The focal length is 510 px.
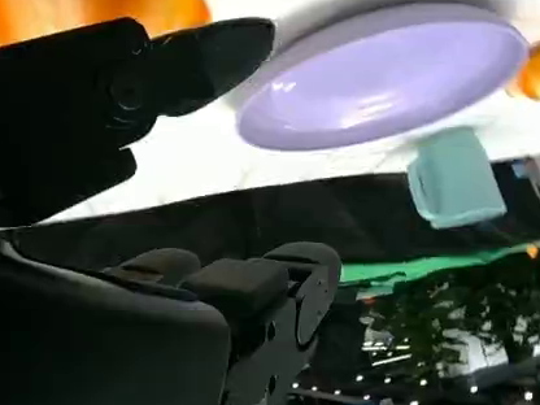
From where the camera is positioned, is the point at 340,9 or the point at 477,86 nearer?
the point at 340,9

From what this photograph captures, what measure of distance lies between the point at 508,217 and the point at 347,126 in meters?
0.885

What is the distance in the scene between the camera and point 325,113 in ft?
1.386

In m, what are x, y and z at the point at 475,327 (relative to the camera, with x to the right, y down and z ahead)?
(1.685, 1.031, 4.301)

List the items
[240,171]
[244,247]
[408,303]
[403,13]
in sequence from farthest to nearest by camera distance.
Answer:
[408,303] → [244,247] → [240,171] → [403,13]

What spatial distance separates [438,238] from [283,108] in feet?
2.805

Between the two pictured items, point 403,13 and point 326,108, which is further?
point 326,108

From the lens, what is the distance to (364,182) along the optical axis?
117.7 centimetres

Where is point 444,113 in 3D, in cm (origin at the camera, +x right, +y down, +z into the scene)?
(14.0, -7.2, 41.7)

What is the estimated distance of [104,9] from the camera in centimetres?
19.5

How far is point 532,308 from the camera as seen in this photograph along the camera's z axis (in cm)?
406.2

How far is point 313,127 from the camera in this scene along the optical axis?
0.429 meters

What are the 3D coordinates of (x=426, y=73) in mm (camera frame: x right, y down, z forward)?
(115, -96, 381)

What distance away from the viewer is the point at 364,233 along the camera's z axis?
3.715ft

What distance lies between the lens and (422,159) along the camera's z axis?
570 mm

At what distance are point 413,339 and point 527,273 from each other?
1.113 meters

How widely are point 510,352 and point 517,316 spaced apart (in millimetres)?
307

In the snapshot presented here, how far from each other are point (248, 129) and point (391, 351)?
463.9cm

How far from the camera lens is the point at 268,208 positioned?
109.7cm

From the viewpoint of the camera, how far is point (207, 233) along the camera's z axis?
1045mm

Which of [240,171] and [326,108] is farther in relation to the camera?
[240,171]

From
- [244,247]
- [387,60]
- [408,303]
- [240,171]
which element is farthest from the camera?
[408,303]
